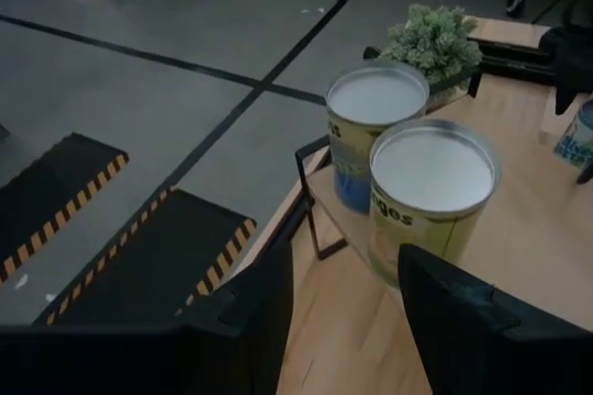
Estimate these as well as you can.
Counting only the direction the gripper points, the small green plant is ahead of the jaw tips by 16.4 inches.
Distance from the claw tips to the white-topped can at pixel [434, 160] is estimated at 4.1 inches.
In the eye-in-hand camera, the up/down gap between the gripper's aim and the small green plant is 3.6 inches up.
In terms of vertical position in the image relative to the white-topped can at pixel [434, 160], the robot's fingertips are further down.
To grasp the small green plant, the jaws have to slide right.
